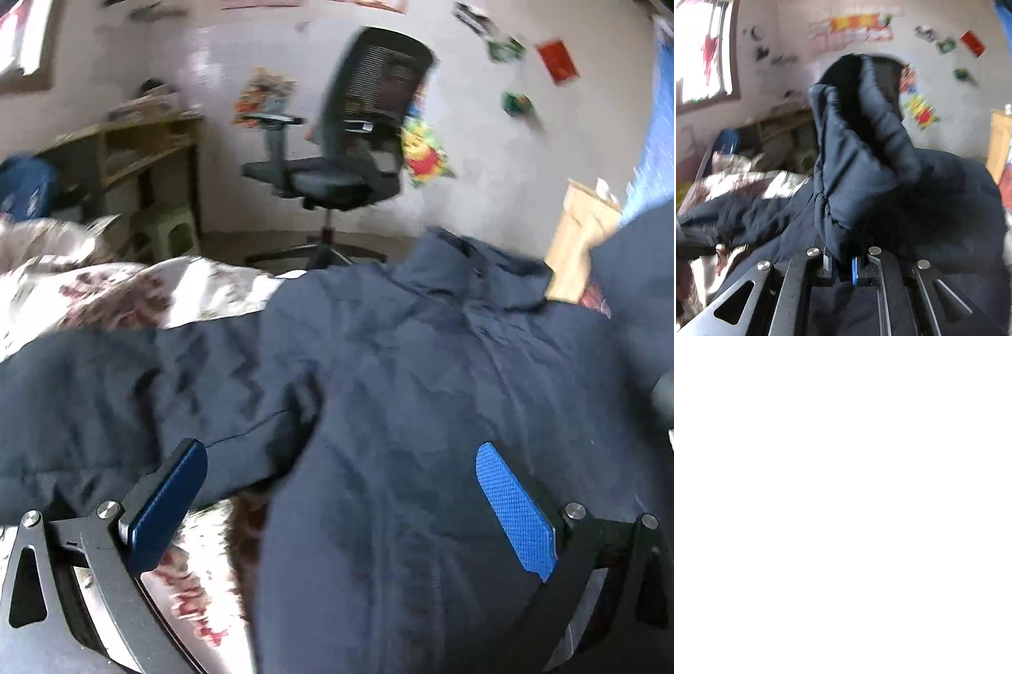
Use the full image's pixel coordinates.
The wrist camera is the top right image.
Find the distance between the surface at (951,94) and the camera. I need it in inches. 54.8 in or so.
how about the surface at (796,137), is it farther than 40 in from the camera Yes.
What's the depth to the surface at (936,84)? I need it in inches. Maybe 54.7 in.
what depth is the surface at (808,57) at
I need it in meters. That's 1.493 m.
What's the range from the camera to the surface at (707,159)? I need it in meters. Roughly 0.670 m.
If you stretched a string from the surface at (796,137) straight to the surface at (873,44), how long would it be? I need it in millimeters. Around 1464 mm.
